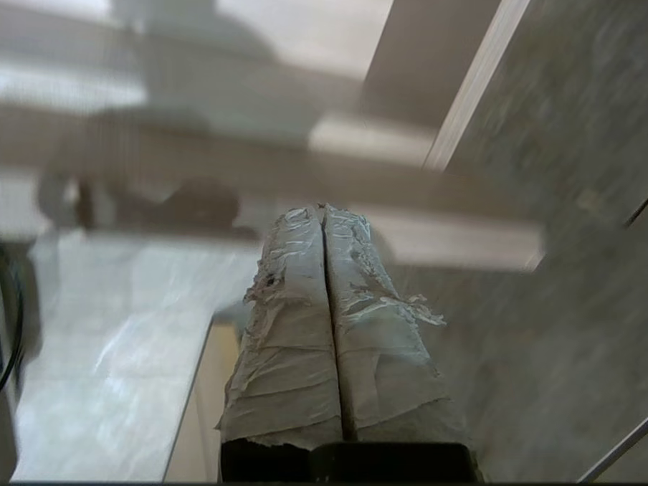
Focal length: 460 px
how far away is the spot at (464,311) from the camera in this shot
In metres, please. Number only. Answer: 0.444
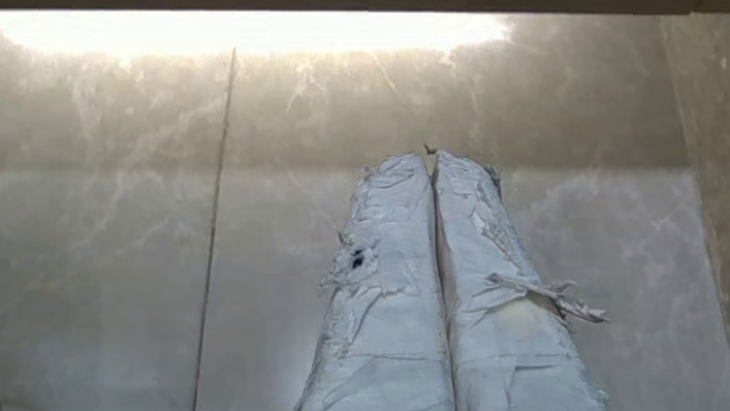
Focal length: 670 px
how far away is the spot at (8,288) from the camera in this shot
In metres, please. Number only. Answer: 0.702
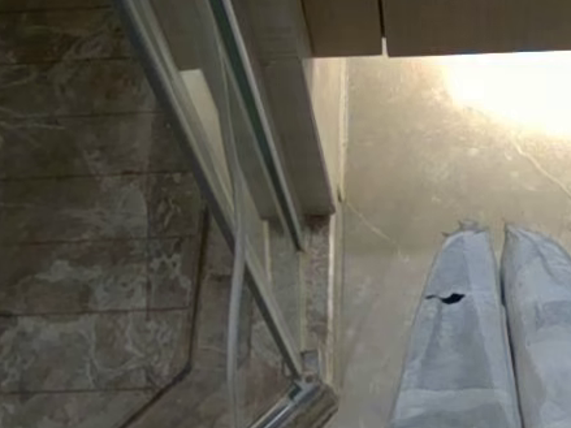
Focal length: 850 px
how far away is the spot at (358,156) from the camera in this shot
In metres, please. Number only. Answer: 0.863
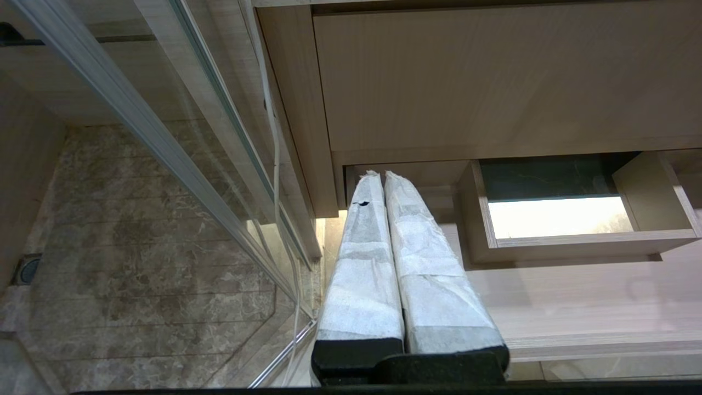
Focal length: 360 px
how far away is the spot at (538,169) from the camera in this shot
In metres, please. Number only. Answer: 0.861
